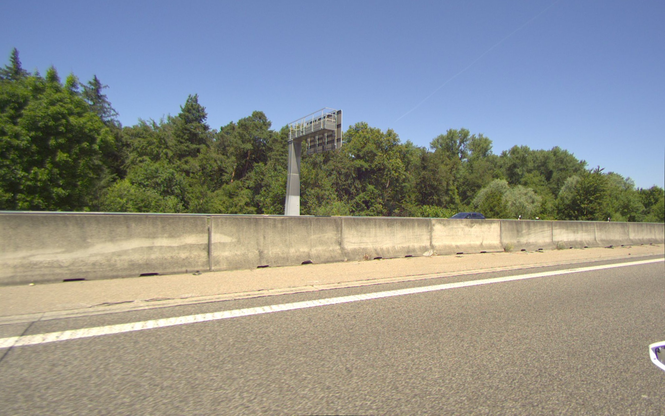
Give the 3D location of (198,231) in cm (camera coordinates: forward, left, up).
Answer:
(739, 295, -43)

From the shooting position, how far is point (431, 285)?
6.71 meters

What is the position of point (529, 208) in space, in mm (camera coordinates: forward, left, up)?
(64761, -36904, 284)

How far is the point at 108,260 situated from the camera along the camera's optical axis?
21.3 ft

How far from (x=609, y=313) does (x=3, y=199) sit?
31106 mm

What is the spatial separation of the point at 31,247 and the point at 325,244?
5963mm

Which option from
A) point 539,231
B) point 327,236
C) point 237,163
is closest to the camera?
point 327,236

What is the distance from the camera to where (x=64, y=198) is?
24.9m

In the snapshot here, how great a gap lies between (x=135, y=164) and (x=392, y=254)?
49571 mm

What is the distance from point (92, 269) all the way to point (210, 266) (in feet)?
6.81

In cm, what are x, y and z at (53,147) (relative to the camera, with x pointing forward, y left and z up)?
(2316, 1914, 410)

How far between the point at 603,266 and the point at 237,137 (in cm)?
6077

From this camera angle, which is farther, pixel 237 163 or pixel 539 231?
pixel 237 163

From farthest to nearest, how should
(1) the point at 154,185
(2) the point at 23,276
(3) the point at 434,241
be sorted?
(1) the point at 154,185 → (3) the point at 434,241 → (2) the point at 23,276

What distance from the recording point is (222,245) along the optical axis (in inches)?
301

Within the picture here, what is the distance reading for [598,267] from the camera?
9.33 metres

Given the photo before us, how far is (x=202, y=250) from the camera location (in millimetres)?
7410

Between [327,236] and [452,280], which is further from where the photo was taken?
[327,236]

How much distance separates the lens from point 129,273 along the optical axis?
6.56 metres

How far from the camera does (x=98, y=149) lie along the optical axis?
82.0ft

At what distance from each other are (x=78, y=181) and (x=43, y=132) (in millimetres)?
3630

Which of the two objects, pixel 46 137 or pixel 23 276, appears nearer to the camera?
pixel 23 276

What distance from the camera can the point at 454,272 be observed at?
804 centimetres
